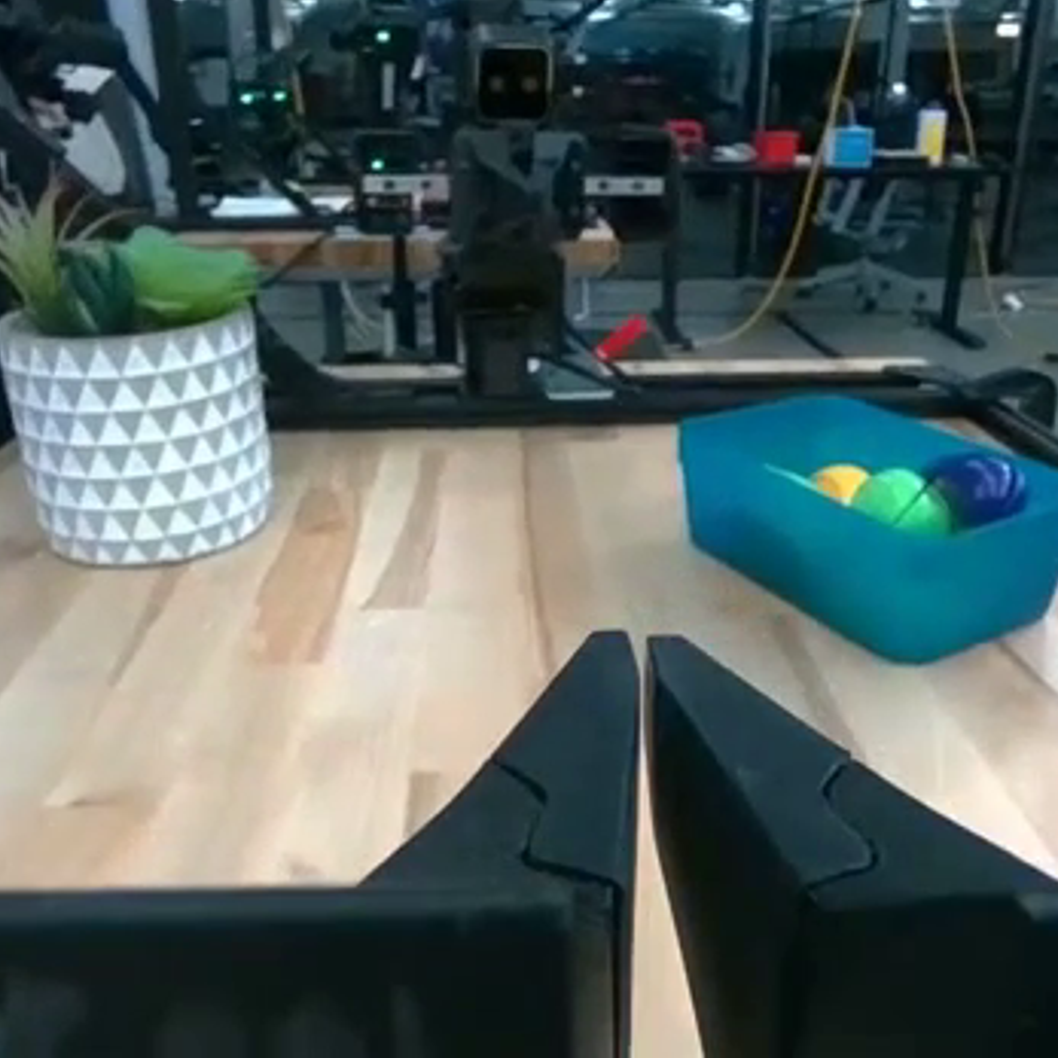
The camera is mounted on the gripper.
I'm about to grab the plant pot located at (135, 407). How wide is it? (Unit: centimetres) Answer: 12.2
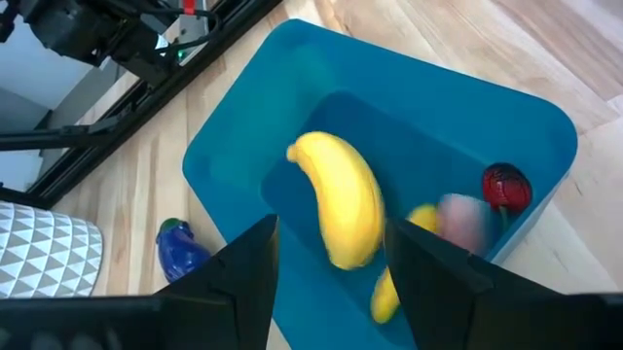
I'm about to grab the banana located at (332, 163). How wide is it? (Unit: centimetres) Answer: 3.7
